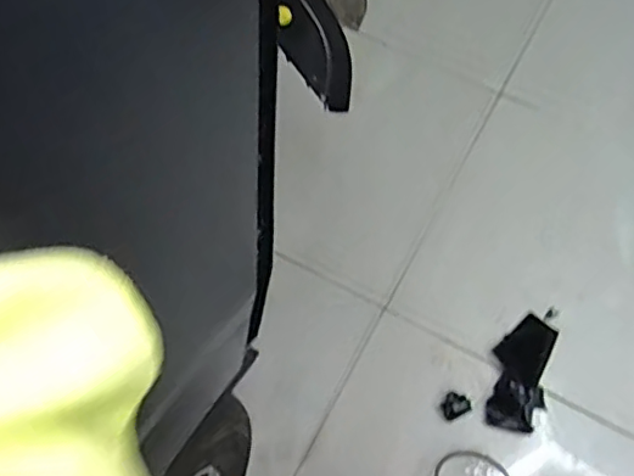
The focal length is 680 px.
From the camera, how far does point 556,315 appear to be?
135.5cm

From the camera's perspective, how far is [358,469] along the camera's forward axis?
130.0 cm

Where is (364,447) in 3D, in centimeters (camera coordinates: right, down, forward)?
(9.1, 40.2, 131.1)

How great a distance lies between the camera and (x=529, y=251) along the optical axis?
1.394 metres

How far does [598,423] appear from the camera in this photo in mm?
1299

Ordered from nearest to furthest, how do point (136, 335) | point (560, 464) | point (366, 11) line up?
1. point (136, 335)
2. point (560, 464)
3. point (366, 11)

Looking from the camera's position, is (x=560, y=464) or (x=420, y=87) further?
(x=420, y=87)

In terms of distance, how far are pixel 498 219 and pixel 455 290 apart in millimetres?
173

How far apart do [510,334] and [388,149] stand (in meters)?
0.484

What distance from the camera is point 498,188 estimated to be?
150.9 cm

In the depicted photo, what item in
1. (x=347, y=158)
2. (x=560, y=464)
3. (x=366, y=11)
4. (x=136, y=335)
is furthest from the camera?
(x=366, y=11)

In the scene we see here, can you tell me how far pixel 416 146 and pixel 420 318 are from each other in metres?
0.435

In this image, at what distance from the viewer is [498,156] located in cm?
163.9

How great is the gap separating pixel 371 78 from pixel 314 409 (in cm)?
82.1

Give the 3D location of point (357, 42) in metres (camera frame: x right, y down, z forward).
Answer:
(0.101, -0.491, 1.709)

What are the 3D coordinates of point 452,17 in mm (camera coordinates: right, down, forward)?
(336, -547, 1687)

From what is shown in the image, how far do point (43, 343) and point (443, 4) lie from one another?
1.585 meters

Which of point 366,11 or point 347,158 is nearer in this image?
point 347,158

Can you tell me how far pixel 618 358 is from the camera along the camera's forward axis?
1350mm

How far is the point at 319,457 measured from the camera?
1.308 meters

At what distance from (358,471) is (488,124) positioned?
0.856m

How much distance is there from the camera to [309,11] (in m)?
0.837

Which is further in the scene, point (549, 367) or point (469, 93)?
point (469, 93)
